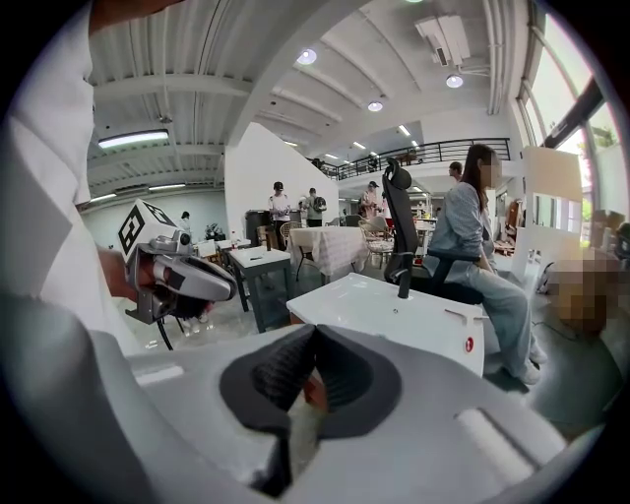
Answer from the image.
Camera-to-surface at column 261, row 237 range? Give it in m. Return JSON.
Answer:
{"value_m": 3.06}
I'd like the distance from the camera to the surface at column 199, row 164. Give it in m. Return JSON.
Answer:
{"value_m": 3.24}
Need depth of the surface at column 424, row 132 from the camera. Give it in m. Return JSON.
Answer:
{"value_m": 3.83}
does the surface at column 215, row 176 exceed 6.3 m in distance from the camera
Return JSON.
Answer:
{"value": false}
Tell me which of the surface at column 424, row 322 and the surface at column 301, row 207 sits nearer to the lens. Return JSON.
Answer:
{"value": "surface at column 424, row 322"}
